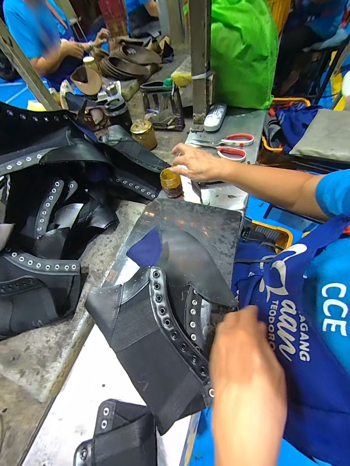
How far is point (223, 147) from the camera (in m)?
0.567
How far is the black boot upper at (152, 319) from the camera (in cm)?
30.7
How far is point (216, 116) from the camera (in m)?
0.625
